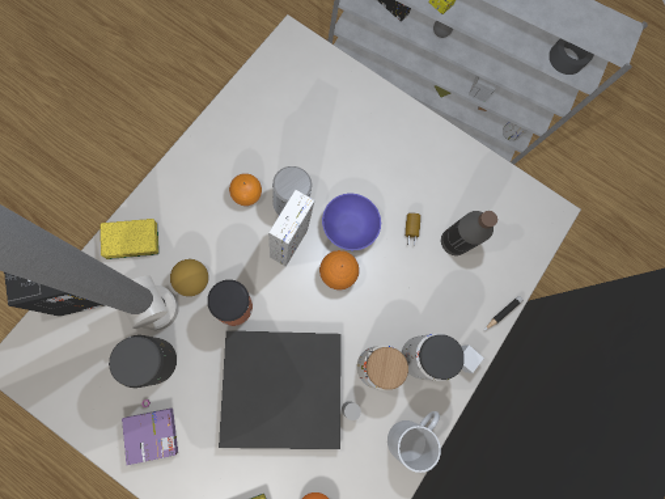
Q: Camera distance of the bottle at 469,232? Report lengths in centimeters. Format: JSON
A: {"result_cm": 86.1}
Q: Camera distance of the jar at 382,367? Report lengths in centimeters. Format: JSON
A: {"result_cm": 80.8}
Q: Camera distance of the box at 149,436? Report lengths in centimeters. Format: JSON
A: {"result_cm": 79.8}
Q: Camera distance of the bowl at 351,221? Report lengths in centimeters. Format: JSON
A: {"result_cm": 96.2}
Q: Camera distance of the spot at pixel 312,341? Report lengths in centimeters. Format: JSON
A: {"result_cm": 87.3}
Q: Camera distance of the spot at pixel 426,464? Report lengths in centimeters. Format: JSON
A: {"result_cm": 81.8}
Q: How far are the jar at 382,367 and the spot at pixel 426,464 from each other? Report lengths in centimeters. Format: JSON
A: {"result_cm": 19.1}
